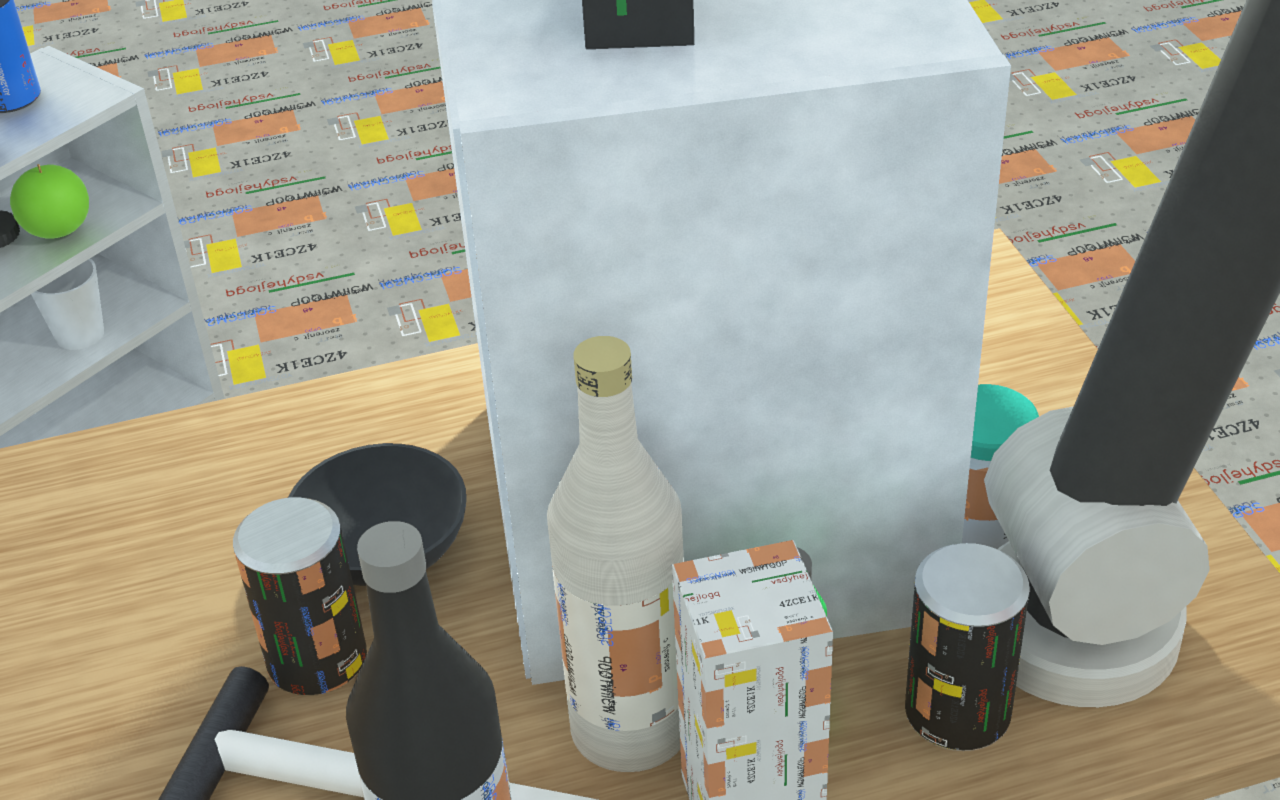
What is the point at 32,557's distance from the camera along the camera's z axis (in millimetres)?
1253

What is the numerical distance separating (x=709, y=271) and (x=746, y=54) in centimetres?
11.7

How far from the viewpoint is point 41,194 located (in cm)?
188.9

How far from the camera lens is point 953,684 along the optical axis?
3.426ft

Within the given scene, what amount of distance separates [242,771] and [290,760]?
0.035 m

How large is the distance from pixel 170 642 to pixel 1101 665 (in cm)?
60.8

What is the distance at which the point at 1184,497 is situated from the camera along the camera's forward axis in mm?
1246

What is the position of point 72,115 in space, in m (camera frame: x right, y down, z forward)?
(-0.600, -0.301, 1.866)

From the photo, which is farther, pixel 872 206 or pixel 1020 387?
pixel 1020 387

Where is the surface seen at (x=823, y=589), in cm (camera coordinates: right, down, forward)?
(11.7, 12.1, 112.9)

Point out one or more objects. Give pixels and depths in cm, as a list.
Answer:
- bottle (419, 689): 85.5 cm
- can (301, 595): 108.0 cm

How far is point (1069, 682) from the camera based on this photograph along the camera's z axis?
42.97 inches

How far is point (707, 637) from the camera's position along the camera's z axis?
919mm

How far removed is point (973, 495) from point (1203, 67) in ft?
7.512

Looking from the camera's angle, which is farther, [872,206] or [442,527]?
[442,527]

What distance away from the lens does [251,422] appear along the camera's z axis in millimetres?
1354

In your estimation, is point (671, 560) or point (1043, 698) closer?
point (671, 560)

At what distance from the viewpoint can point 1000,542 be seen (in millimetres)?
1200
